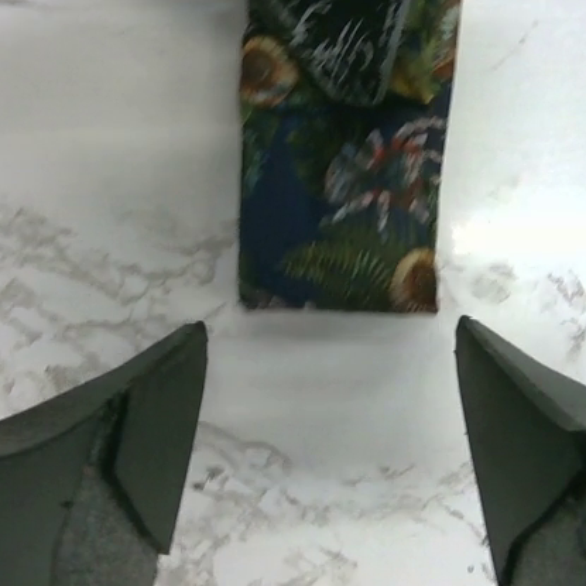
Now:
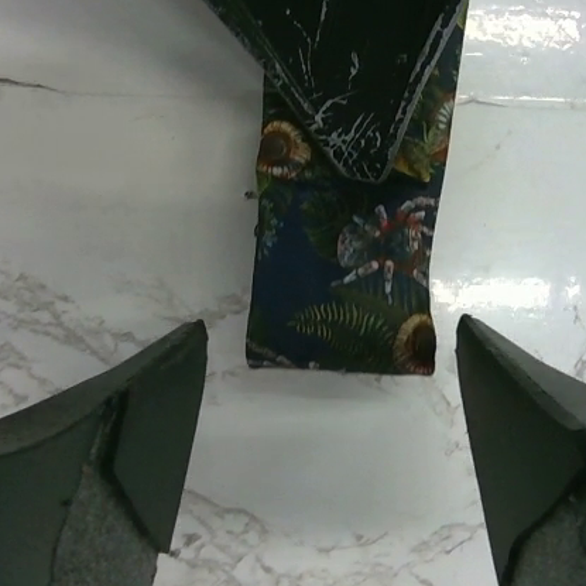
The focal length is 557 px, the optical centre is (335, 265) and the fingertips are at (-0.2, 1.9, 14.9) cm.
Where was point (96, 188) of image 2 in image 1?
[86, 113]
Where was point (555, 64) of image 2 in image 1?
out of view
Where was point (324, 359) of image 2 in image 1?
[319, 299]
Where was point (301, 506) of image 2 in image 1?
[323, 439]
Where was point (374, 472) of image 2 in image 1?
[397, 404]
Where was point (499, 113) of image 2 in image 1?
[523, 0]
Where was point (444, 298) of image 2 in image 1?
[465, 216]
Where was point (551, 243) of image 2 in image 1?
out of view
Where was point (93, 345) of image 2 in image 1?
[100, 279]
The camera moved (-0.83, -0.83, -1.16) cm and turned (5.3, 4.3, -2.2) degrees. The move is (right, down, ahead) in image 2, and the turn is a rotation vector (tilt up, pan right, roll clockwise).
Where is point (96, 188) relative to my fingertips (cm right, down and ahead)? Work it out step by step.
In image 1: (86, 113)
Lens distortion: small
With the camera's turn undone = (86, 113) rotated by (-5.3, -4.3, 2.2) degrees = (45, 152)
Disparity in x = 45 - 96 = -51 px
Pixels from centre = 45 - 335 = -290 px
Depth = (focal length × move right - pixels from centre × move ahead) / disparity = (557 × (-0.83) - (-290) × (-1.16)) / (-51) = (-462.31 - 336.4) / (-51) = -798.71 / (-51) = 15.7 cm
Right of the camera = (x - centre x) × depth / focal length = (96 - 335) × 15.7 / 557 = -6.7 cm
Down from the camera = (y - centre y) × depth / focal length = (188 - 265) × 15.7 / 557 = -2.2 cm
From the fingertips = (right, down, depth) - fingertips = (-6.7, -2.2, 15.7) - (-0.2, 1.9, 14.9) = (-6.5, -4.1, 0.8) cm
If I closed now, would that point be between the fingertips? no
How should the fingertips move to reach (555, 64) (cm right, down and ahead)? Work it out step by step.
In image 1: out of view, so can't triangulate
Depth by eye ≈ 16.0 cm
Right of the camera = (x - centre x) × depth / focal length = (555 - 335) × 16.0 / 557 = 6.3 cm
Down from the camera = (y - centre y) × depth / focal length = (64 - 265) × 16.0 / 557 = -5.8 cm
From the fingertips = (right, down, depth) - fingertips = (6.3, -5.8, 16.0) - (-0.2, 1.9, 14.9) = (6.5, -7.7, 1.1) cm
If I closed now, would that point be between the fingertips? no
